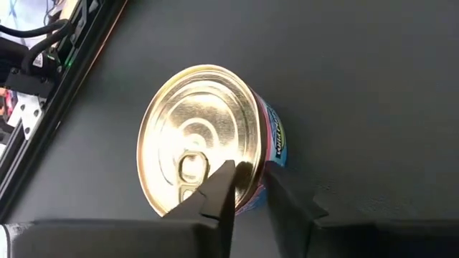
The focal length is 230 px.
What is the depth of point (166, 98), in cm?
13.3
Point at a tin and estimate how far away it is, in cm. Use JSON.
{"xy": [211, 122], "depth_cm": 11.5}
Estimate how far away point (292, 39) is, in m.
0.144
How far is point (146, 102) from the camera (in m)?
0.211
